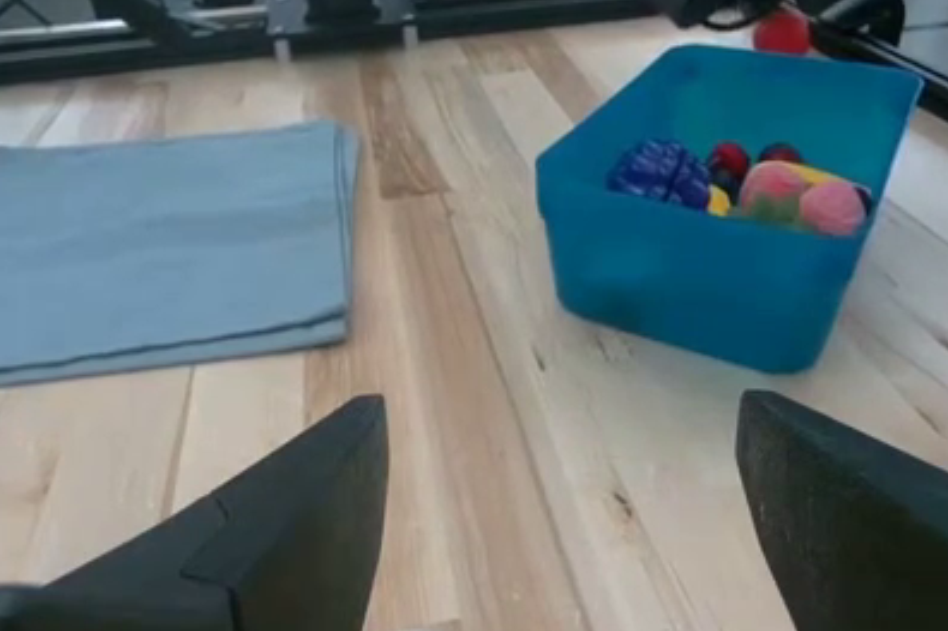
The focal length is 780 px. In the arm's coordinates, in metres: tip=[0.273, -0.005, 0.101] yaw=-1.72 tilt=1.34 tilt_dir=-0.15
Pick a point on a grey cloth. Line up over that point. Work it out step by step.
Grey cloth: at (154, 255)
Spot straight below the gripper: below the image
Offset right in the image ≈ -0.180 m
Offset up in the image ≈ 0.250 m
Image right, in the arm's axes = (cos(yaw), sin(yaw)) = (cos(-1.72), sin(-1.72)) = (-0.149, -0.989)
Image up, in the arm's axes = (-sin(yaw), cos(yaw)) = (0.989, -0.149)
Move = offset right × image right + offset up × image up = -0.180 × (-0.149, -0.989) + 0.250 × (0.989, -0.149) = (0.274, 0.141) m
New position = tip + move = (0.273, -0.005) + (0.274, 0.141) = (0.547, 0.136) m
Distance to move = √(0.274² + 0.141²) = 0.308 m
Lined up before the move (within 0.02 m)? 0.308 ≥ 0.02, so no
